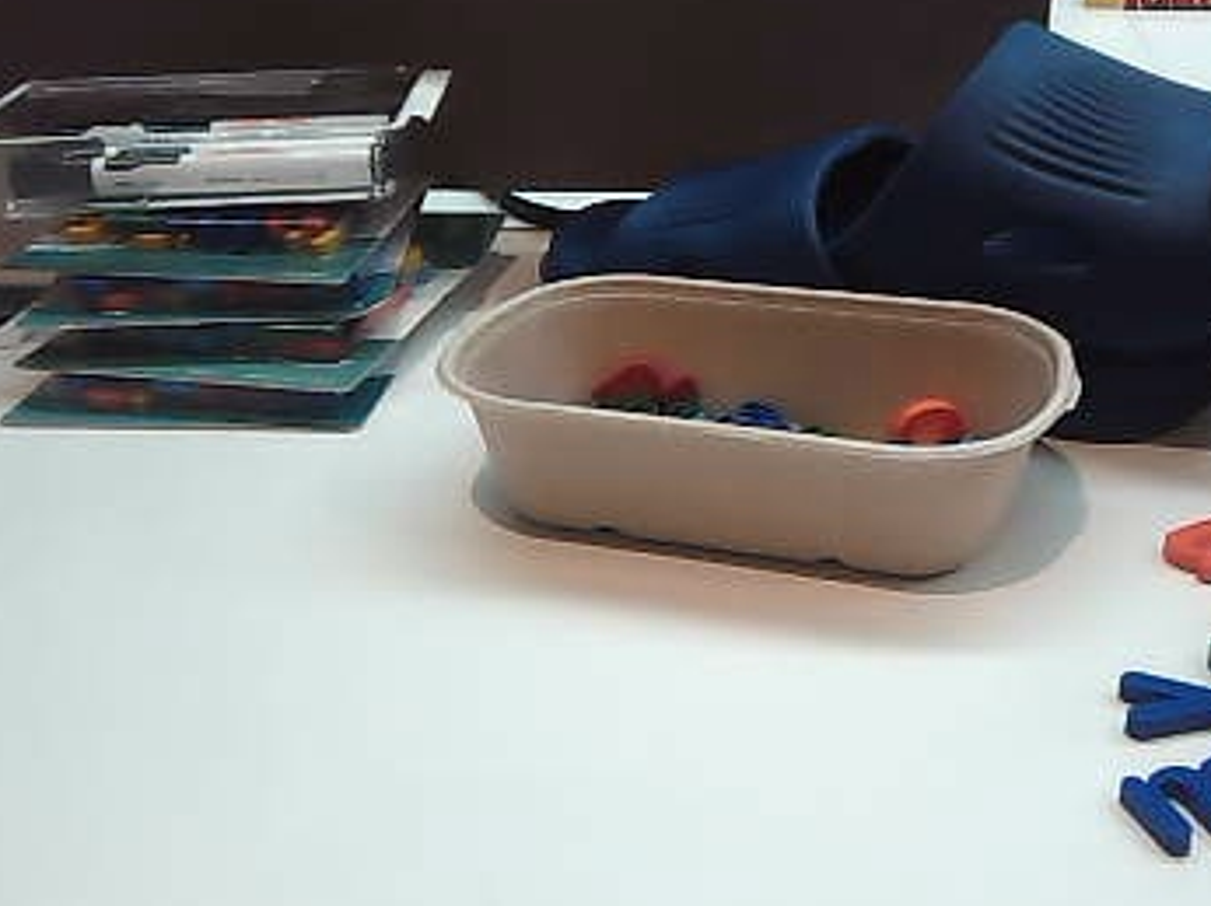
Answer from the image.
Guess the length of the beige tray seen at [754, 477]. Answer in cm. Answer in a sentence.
I make the beige tray seen at [754, 477] about 16cm.
